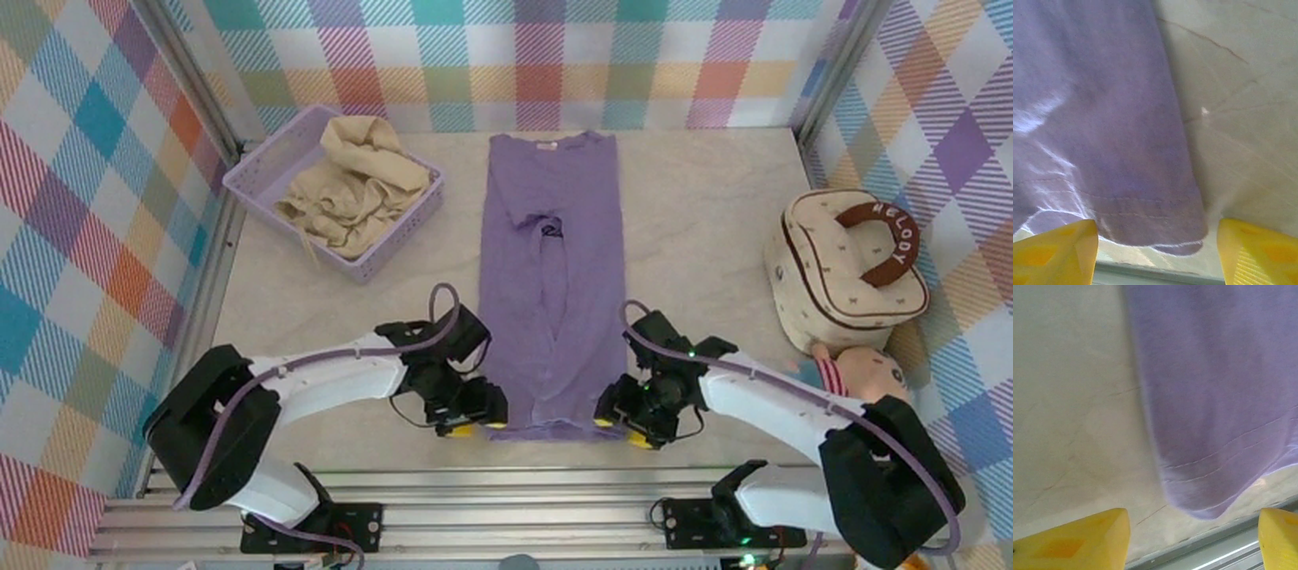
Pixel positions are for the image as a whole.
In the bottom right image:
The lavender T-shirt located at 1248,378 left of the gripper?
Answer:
No.
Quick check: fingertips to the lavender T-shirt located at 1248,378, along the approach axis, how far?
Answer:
Around 1.1 inches.
